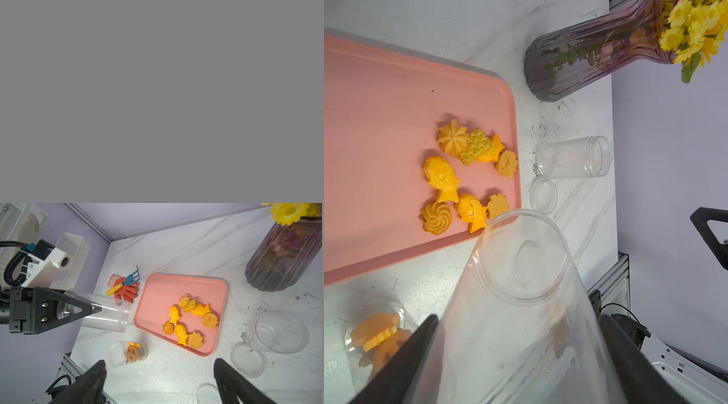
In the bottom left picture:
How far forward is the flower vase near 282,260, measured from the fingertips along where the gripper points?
15.2 centimetres
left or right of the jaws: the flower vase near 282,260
right
